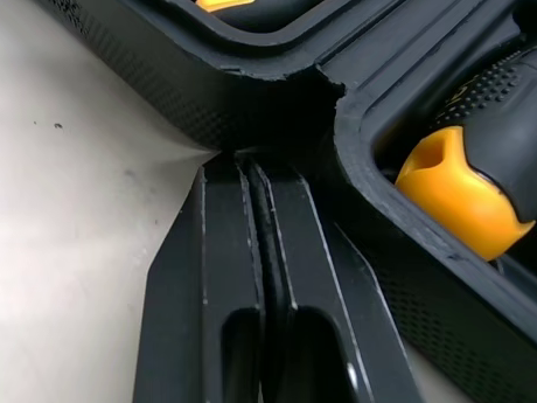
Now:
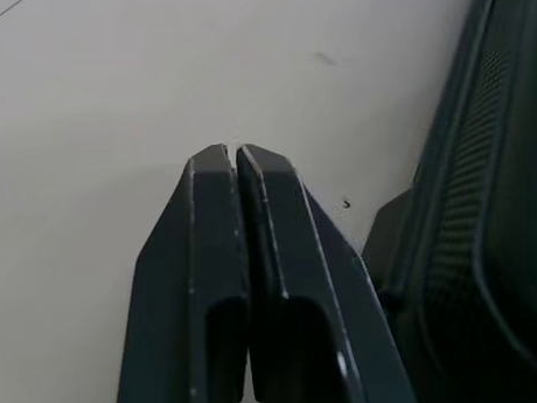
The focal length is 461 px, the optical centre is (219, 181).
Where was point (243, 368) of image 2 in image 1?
on the gripper
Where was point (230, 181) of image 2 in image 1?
on the gripper
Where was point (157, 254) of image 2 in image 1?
on the gripper
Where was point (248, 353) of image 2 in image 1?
on the gripper
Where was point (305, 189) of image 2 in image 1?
on the gripper
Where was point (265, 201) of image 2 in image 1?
on the gripper
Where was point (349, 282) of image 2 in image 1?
on the gripper
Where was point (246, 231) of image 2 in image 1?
on the gripper
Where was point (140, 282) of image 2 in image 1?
on the gripper
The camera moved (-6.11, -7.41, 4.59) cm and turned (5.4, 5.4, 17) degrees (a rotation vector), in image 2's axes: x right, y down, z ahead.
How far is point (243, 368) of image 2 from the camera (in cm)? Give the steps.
Match in image 1: it moves with the camera, so can't triangulate
Estimated depth ~ 6.3 cm
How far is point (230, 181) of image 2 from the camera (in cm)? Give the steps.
Match in image 1: it moves with the camera, so can't triangulate
Estimated depth ~ 7.2 cm
